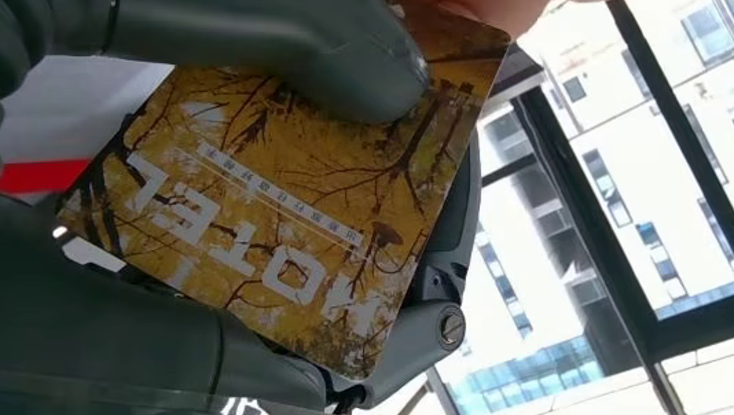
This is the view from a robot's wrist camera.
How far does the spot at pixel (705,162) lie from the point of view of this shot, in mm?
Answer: approx. 2951 millimetres
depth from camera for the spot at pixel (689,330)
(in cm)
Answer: approx. 304.1 centimetres
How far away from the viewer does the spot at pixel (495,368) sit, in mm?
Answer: approx. 3694 millimetres
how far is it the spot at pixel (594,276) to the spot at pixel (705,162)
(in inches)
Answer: approx. 34.2 inches
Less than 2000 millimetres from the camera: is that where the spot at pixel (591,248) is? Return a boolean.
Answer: false
